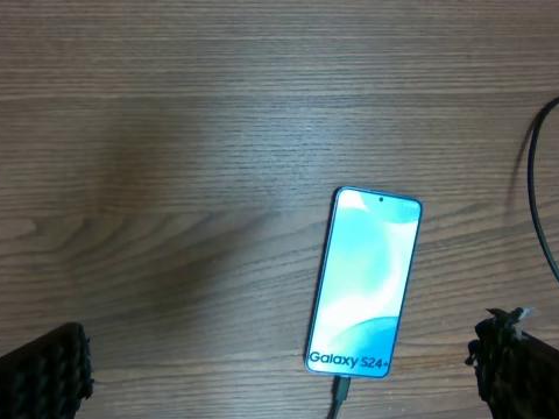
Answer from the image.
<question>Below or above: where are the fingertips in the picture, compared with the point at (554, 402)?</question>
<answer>above</answer>
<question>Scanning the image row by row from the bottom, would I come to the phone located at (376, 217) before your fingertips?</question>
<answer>no</answer>
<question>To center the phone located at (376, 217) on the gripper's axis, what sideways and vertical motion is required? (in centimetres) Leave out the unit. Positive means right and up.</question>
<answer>(8.6, -6.9)</answer>
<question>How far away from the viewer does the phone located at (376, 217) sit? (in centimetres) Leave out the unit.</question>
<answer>31.0</answer>
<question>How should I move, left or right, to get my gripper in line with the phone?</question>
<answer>right</answer>
